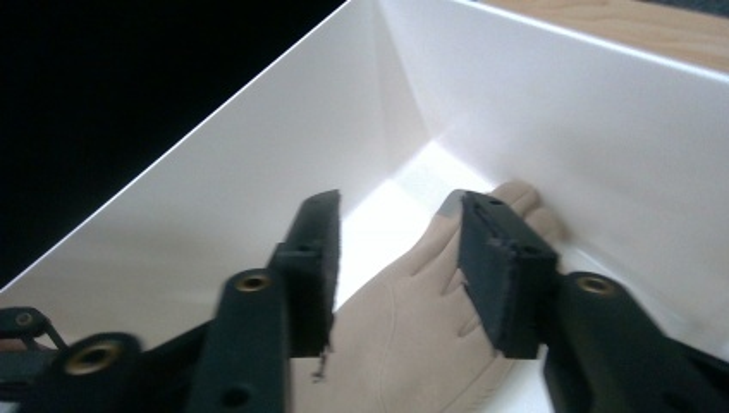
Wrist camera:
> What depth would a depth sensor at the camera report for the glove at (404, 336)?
Close to 200 mm.
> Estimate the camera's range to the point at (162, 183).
Its depth is about 213 mm.
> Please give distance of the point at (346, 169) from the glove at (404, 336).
roughly 134 mm
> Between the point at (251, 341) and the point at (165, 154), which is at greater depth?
The point at (165, 154) is the more distant one.
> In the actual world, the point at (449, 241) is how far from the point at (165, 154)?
I get 167 mm.
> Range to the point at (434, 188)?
That's 293 mm.
